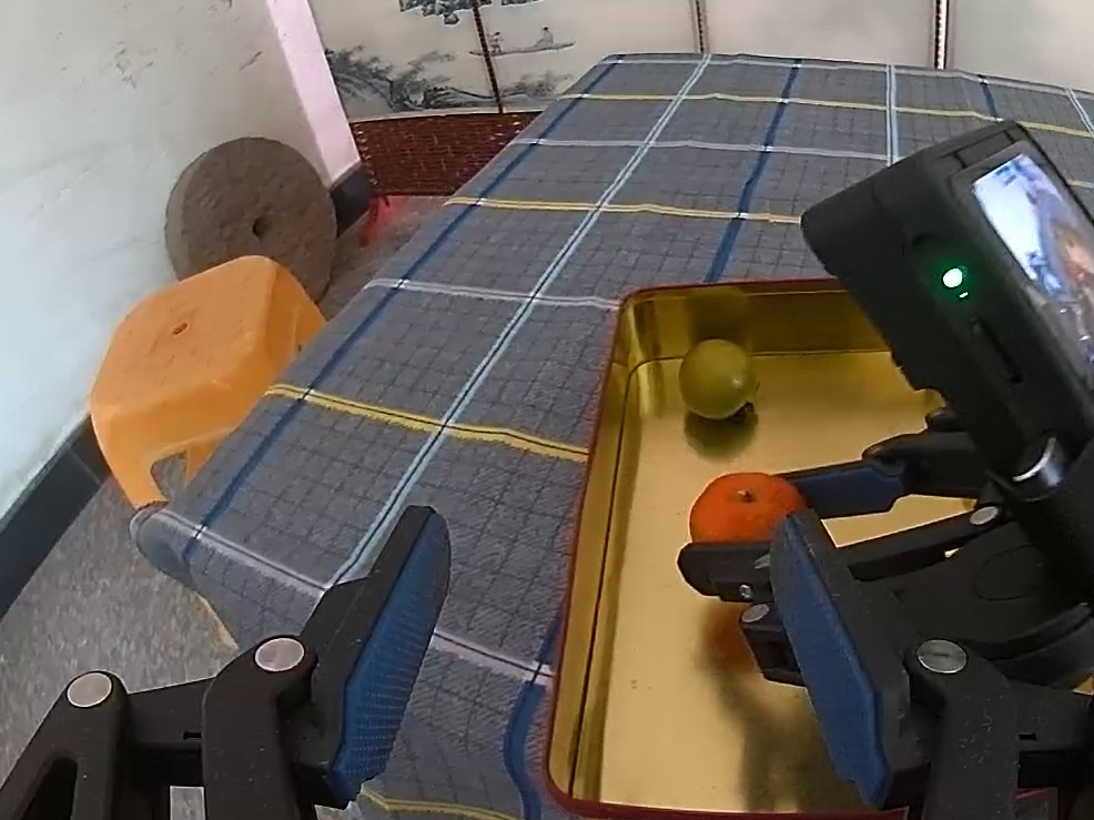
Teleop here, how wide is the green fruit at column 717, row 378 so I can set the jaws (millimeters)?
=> 36
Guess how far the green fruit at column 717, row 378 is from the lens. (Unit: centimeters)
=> 31
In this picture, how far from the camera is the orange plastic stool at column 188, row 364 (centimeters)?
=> 72
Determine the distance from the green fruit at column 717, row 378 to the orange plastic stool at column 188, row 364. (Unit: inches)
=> 27
